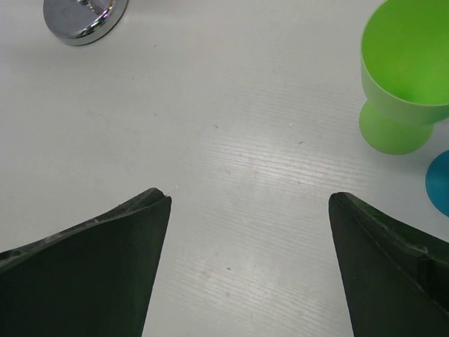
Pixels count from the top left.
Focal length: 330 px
Is the green cup in the direction the gripper goes when it moves left in the camera image? No
What sign is the green cup's horizontal offset from centre if leftward counts as positive, negative or positive? Negative
